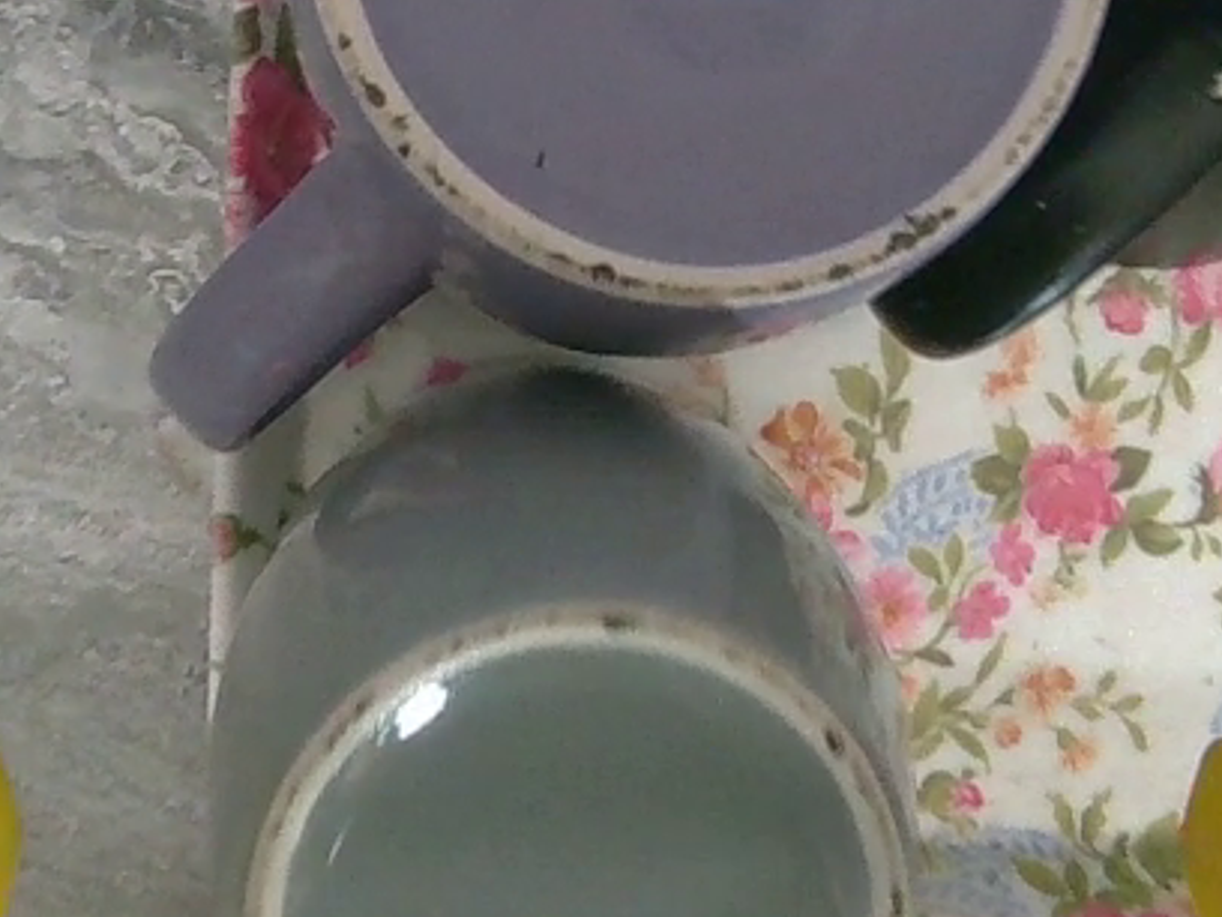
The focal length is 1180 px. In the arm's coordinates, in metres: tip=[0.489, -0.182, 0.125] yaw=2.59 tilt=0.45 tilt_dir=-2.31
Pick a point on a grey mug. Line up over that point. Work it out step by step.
Grey mug: at (567, 843)
Going straight down, the gripper lands at: (597, 806)
Offset right in the image ≈ -0.003 m
Offset up in the image ≈ -0.003 m
Image right, in the arm's axes = (cos(yaw), sin(yaw)) = (cos(2.59), sin(2.59)) = (-0.852, 0.524)
Image up, in the arm's axes = (-sin(yaw), cos(yaw)) = (-0.524, -0.852)
Move = offset right × image right + offset up × image up = -0.003 × (-0.852, 0.524) + (-0.003) × (-0.524, -0.852) = (0.004, 0.001) m
Target = tip + move = (0.489, -0.182) + (0.004, 0.001) = (0.493, -0.181) m
Distance to move = √(0.004² + 0.001²) = 0.004 m
Lined up to begin with (within 0.02 m)? 0.004 < 0.02, so yes
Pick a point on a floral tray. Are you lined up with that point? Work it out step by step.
Floral tray: at (1166, 543)
Going straight down, the gripper lands at: (597, 806)
Offset right in the image ≈ 0.106 m
Offset up in the image ≈ 0.003 m
Image right, in the arm's axes = (cos(yaw), sin(yaw)) = (cos(2.59), sin(2.59)) = (-0.852, 0.524)
Image up, in the arm's axes = (-sin(yaw), cos(yaw)) = (-0.524, -0.852)
Move = offset right × image right + offset up × image up = 0.106 × (-0.852, 0.524) + 0.003 × (-0.524, -0.852) = (-0.092, 0.053) m
Target = tip + move = (0.489, -0.182) + (-0.092, 0.053) = (0.397, -0.129) m
Distance to move = √((-0.092)² + 0.053²) = 0.106 m
Lined up (within 0.02 m)? 0.106 ≥ 0.02, so no
